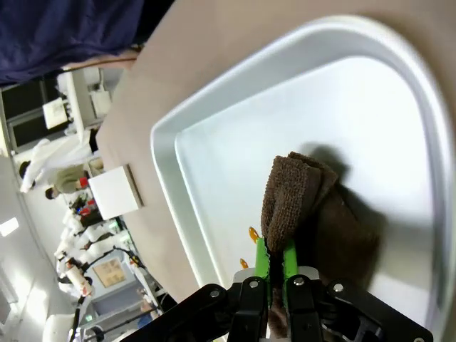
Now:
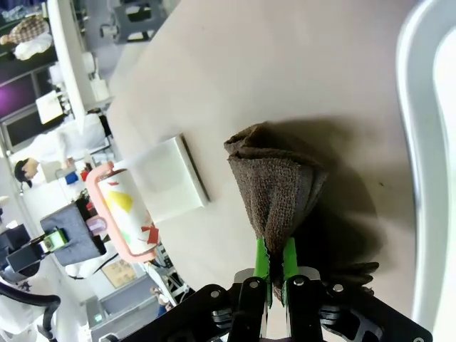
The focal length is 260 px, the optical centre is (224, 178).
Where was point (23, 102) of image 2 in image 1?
[30, 106]
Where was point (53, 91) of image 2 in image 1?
[59, 98]
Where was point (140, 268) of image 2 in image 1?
[129, 270]
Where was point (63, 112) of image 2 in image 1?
[68, 119]
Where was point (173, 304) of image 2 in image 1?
[155, 304]
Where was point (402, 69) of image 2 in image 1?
[153, 156]
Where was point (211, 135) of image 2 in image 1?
[136, 167]
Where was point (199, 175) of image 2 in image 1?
[137, 189]
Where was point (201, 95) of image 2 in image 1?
[130, 145]
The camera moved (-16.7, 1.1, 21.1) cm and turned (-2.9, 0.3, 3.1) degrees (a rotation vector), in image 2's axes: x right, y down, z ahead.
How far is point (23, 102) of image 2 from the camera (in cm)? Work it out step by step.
Same point in image 1: (30, 106)
Lens distortion: too large to triangulate
Depth by eye ≈ 426.4 cm
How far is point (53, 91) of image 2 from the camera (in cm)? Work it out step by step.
Same point in image 1: (59, 98)
Lens distortion: too large to triangulate
Depth by eye ≈ 389.4 cm
